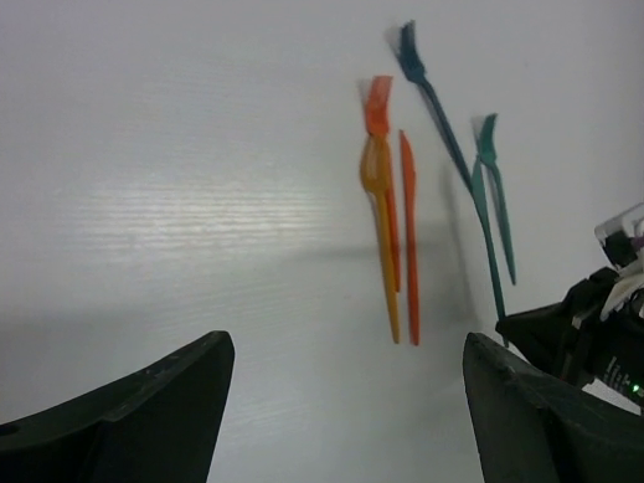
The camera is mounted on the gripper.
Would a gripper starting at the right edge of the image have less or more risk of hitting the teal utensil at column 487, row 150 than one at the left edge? More
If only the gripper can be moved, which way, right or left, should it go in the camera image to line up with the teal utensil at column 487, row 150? Right
